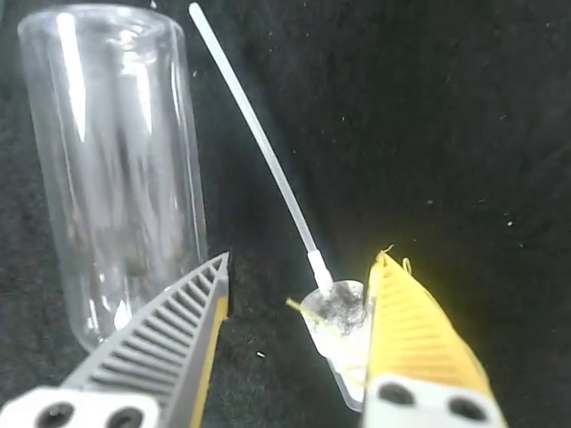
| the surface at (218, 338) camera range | 15 centimeters. |
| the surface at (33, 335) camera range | 15 centimeters. |
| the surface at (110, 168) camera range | 14 centimeters. |
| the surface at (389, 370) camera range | 9 centimeters. |
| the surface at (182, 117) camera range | 14 centimeters. |
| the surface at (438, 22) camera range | 14 centimeters. |
